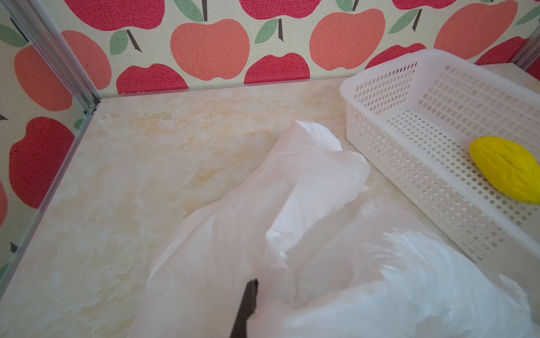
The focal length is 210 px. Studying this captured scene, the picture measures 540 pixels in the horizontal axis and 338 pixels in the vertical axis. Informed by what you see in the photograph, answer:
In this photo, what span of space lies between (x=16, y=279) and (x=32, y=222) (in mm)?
140

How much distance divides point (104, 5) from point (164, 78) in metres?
0.167

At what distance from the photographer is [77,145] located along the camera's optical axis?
1.382 feet

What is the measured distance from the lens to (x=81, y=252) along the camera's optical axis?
0.299m

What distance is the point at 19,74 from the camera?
37.0cm

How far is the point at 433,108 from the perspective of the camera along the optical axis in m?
0.453

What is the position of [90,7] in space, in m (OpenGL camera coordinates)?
(-0.367, 0.308, -0.407)

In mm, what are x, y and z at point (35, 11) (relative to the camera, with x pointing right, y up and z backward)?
(-458, 287, -381)

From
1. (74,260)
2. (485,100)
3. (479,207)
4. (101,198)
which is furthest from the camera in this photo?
(485,100)

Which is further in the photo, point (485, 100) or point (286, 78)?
point (286, 78)

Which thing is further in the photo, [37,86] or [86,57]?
[86,57]

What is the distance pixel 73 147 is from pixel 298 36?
0.586m

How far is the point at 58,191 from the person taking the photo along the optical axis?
0.353 m

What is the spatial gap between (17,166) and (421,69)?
31.06 inches

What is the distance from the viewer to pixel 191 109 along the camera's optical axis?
0.492m

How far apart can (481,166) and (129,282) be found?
1.937ft

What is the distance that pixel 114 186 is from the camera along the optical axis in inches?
14.37

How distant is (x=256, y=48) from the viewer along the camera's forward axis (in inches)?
20.67

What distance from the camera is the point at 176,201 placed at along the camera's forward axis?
35.2cm

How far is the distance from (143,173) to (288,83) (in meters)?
0.399

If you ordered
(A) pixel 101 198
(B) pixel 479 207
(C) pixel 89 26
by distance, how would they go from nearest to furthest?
(B) pixel 479 207 < (A) pixel 101 198 < (C) pixel 89 26

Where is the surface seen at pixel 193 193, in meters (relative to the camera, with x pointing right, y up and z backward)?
(-0.136, -0.041, -0.361)

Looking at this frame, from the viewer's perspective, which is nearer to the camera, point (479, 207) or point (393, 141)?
point (479, 207)
